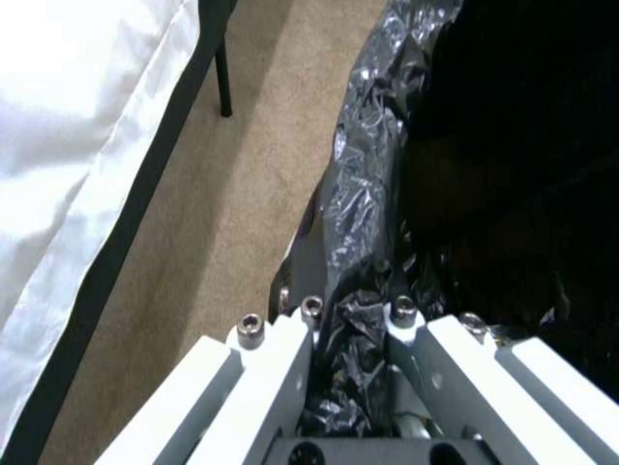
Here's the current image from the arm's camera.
<question>How far away from the viewer does the surface at (210, 308) sit?
A: 54 cm
B: 112 cm
C: 26 cm</question>
<answer>A</answer>
<question>How far away from the viewer does the surface at (64, 260) sit?
A: 33 cm
B: 19 cm</question>
<answer>B</answer>
<question>How far away from the viewer does the surface at (75, 394) sit?
A: 46 cm
B: 26 cm</question>
<answer>A</answer>
<question>How far away from the viewer does the surface at (177, 270) sit?
A: 55 cm
B: 39 cm</question>
<answer>A</answer>
